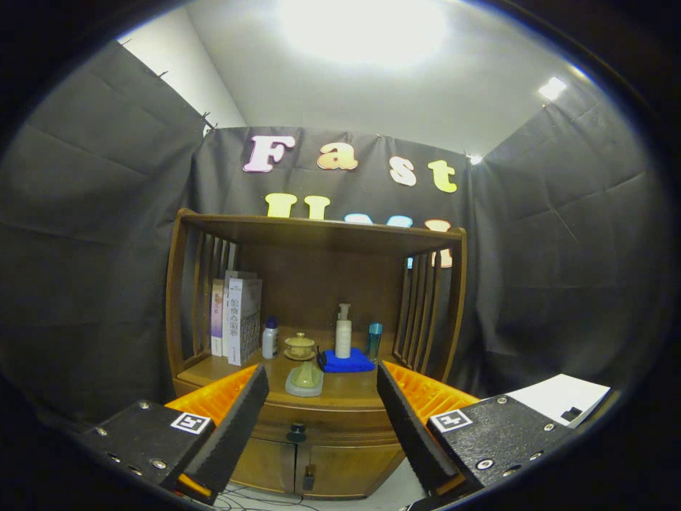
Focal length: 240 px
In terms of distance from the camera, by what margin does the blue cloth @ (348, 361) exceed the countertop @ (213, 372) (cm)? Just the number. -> 13.6
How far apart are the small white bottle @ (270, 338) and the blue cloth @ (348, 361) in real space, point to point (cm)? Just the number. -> 21.3
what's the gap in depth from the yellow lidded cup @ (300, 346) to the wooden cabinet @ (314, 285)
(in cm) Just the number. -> 14.8
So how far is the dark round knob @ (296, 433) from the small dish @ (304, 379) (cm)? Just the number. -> 13.9
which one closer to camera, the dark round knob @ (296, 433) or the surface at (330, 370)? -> dark round knob @ (296, 433)
